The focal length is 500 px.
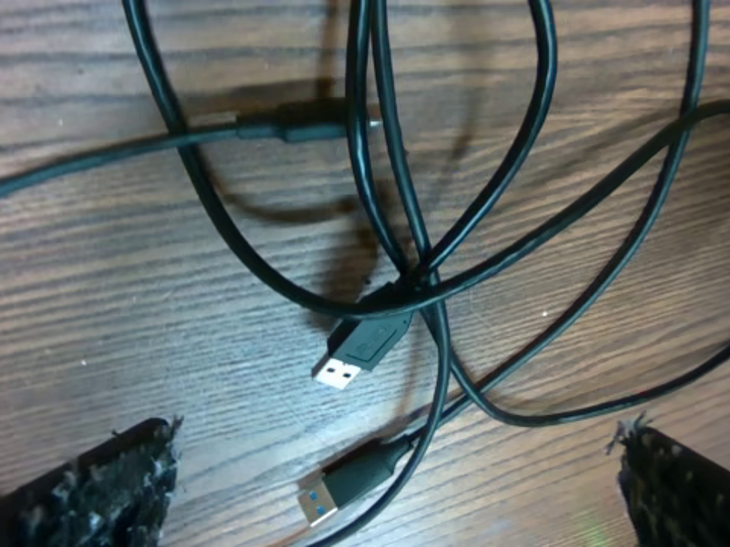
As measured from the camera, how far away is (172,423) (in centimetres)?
17.5

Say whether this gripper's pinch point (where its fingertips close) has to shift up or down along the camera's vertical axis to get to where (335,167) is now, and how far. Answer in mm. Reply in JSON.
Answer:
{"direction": "up", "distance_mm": 65}

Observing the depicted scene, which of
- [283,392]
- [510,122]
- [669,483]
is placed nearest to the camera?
[669,483]

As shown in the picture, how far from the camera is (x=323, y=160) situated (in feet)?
0.479

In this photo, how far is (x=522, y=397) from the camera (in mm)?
202

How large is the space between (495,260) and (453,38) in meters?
0.065

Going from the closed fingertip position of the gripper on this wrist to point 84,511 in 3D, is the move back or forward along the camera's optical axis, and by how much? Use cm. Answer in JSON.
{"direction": "back", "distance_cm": 2.1}

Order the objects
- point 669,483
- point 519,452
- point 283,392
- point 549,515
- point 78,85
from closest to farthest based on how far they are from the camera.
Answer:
point 669,483 → point 78,85 → point 283,392 → point 519,452 → point 549,515

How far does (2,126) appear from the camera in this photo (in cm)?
12.9

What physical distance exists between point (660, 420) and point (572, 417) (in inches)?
2.40

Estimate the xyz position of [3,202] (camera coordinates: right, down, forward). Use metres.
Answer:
(-0.094, -0.019, 0.136)

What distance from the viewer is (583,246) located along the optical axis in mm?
176

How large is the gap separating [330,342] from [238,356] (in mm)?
37

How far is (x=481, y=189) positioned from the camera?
0.159m

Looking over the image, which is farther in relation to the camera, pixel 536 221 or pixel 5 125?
pixel 536 221

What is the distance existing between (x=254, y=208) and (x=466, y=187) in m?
0.066

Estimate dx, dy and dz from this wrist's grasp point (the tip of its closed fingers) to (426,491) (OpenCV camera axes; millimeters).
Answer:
(20, 62, 120)

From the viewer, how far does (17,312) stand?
149 mm

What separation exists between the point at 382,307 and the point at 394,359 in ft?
0.149

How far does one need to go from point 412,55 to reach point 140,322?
0.114 m

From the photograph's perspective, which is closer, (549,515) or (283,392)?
(283,392)

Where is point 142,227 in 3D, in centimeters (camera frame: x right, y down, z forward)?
(-6.3, -1.3, 14.5)

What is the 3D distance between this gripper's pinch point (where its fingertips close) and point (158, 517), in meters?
0.047

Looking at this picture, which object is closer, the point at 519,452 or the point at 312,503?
the point at 312,503

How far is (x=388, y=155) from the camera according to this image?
14.9cm

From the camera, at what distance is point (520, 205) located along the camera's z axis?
164 millimetres

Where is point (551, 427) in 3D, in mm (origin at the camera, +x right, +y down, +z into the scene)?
(83, 69, 214)
